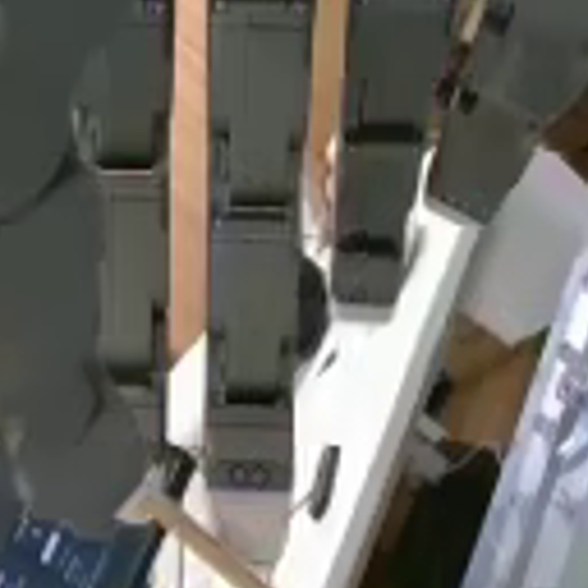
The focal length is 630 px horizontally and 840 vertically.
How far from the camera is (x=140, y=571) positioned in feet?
2.683

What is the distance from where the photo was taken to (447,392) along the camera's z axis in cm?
233.0

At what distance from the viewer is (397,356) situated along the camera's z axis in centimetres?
62.2

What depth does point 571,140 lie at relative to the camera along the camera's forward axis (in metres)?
2.144

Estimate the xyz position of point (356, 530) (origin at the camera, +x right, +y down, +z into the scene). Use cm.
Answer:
(5.3, 15.6, 54.6)

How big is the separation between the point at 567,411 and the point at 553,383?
0.58 inches

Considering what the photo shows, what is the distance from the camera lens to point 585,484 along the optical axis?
225mm

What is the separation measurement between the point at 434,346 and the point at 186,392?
0.456 m

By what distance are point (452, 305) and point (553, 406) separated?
0.360 metres

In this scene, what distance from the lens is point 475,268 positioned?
660mm

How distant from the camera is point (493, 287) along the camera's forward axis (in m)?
0.668

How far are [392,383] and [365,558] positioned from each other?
0.407 feet

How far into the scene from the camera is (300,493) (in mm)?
684

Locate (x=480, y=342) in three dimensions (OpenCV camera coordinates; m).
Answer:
(0.646, 0.133, 2.286)

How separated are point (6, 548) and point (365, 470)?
0.527 m

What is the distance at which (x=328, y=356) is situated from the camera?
0.823m

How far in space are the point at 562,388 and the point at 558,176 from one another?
1.612 ft

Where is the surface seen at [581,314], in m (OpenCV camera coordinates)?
(0.115, 0.007, 0.268)
